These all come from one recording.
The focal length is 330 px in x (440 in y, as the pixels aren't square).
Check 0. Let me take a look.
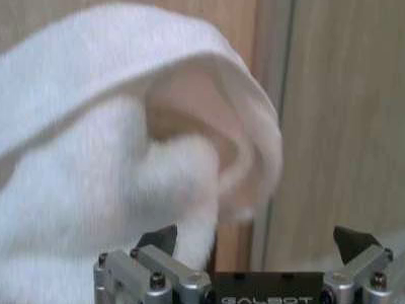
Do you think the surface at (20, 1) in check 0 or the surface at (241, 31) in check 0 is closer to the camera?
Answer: the surface at (20, 1) in check 0
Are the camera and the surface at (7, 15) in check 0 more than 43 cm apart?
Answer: no
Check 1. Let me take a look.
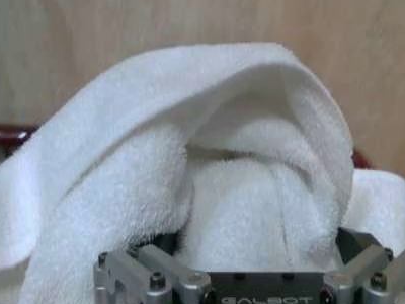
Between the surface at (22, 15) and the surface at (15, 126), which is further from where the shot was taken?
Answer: the surface at (15, 126)
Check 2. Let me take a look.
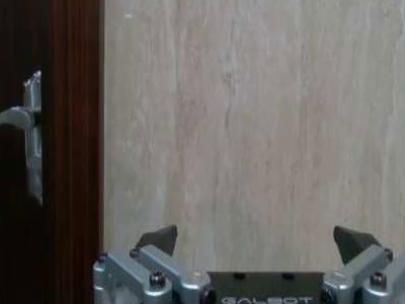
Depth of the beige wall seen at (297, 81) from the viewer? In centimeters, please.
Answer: 41 cm
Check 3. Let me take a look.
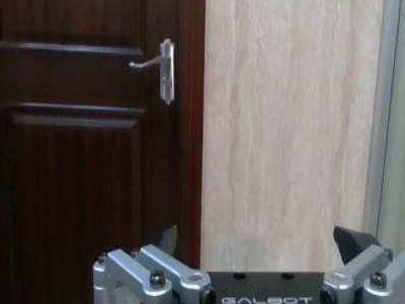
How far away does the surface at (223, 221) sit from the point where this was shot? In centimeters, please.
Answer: 99 cm
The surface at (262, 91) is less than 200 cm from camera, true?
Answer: yes
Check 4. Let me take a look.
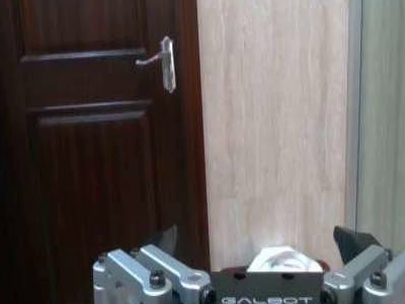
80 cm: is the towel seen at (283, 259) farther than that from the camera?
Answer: yes
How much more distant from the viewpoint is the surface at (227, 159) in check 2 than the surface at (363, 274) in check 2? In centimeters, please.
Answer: 29 cm
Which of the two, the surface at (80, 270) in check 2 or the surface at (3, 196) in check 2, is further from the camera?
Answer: the surface at (3, 196) in check 2
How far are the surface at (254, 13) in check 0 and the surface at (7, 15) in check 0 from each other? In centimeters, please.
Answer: 26 cm
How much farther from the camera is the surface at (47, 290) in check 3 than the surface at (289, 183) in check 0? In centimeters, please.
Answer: 72 cm
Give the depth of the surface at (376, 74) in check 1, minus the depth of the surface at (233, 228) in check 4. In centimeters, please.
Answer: -90 cm
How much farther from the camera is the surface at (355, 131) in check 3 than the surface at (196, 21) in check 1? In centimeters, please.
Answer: 66 cm
